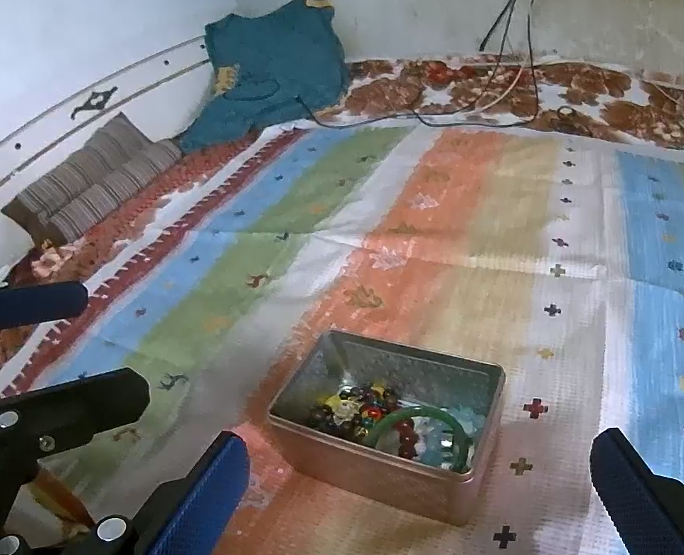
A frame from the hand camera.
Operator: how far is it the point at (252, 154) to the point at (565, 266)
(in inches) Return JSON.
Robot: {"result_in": 25.9}
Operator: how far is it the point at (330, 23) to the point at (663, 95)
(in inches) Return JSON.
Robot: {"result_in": 36.3}
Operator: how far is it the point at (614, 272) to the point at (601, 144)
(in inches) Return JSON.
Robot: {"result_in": 15.1}
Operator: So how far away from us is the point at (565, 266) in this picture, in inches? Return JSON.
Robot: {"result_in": 16.5}
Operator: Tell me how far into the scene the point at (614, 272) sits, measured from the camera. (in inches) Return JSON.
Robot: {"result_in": 15.7}
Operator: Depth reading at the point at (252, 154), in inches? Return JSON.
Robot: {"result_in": 34.0}
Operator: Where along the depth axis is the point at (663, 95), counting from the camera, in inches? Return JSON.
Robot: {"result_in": 28.2}
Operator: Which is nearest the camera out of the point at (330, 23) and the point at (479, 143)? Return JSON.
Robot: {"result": "point at (479, 143)"}
